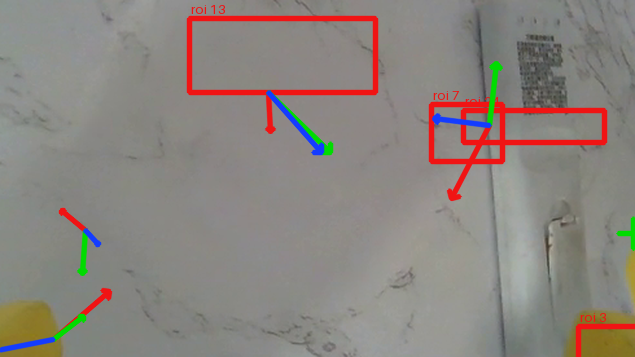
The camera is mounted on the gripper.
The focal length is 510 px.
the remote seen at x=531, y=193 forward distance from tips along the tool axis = 13.3 cm
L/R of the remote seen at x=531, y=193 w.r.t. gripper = right
